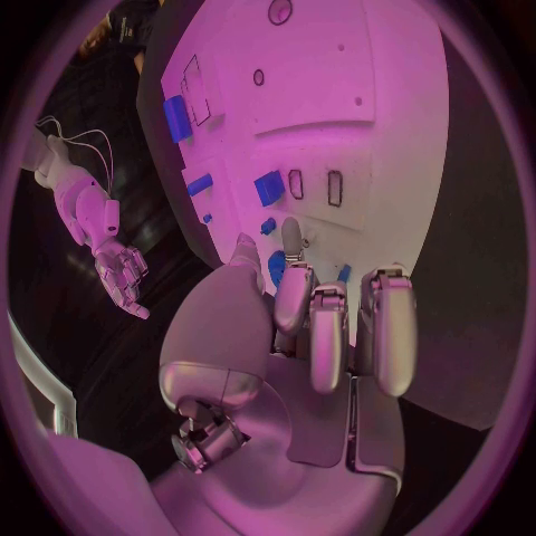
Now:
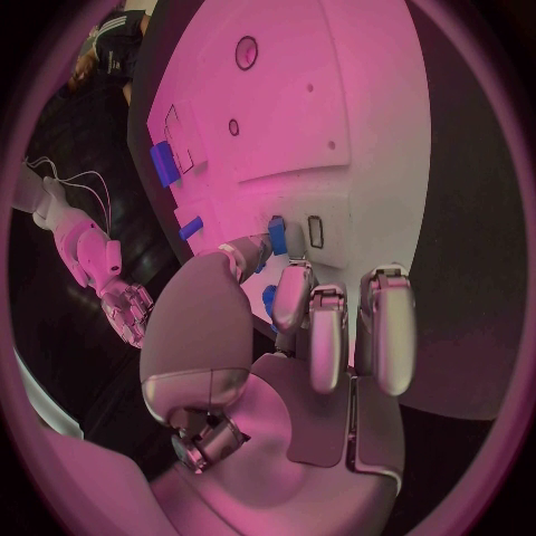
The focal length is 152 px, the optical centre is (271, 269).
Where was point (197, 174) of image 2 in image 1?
[210, 130]
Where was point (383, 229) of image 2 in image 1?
[403, 193]
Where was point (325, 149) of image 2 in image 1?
[352, 104]
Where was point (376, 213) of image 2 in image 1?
[397, 176]
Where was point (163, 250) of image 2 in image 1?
[165, 220]
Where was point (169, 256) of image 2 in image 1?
[171, 226]
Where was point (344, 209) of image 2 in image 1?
[366, 166]
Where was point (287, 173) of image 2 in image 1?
[310, 127]
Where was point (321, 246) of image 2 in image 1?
[338, 204]
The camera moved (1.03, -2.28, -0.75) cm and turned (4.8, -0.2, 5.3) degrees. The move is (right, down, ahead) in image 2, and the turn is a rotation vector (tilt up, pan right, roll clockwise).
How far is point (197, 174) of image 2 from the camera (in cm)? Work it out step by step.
Match in image 1: (210, 130)
Lens distortion: too large to triangulate
Estimated depth ≈ 18.3 cm
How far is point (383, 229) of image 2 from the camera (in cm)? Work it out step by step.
Match in image 1: (403, 193)
Lens distortion: too large to triangulate
Estimated depth ≈ 8.9 cm
